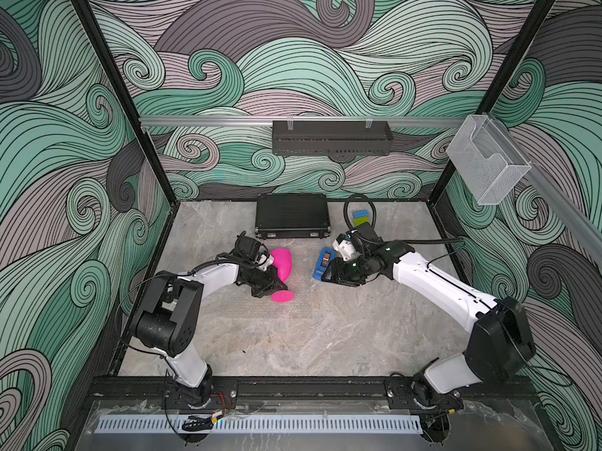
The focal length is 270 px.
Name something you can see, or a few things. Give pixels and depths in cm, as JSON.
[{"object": "pink plastic wine glass", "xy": [282, 258], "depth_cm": 93.4}, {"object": "clear bubble wrap sheet", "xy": [240, 311], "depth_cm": 89.6}, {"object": "blue tape dispenser", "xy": [327, 255], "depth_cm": 99.6}, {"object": "white slotted cable duct", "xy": [227, 424], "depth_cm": 71.1}, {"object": "blue green sponge block", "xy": [360, 217], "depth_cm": 115.2}, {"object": "black hard case", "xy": [303, 209], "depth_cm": 116.9}]
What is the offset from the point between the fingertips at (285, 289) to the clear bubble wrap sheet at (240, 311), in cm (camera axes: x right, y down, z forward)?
-14.7, 7.3, 0.5
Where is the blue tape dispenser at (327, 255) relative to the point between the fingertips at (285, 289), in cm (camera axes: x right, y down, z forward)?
15.0, -10.2, 10.5
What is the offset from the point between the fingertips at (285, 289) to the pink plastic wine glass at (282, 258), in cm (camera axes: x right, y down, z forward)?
-1.1, -9.7, 4.3
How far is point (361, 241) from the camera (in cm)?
67.6
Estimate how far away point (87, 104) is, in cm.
75.9
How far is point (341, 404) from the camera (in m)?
0.73
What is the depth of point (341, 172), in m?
1.18
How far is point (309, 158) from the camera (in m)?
1.10
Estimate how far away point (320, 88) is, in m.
0.90
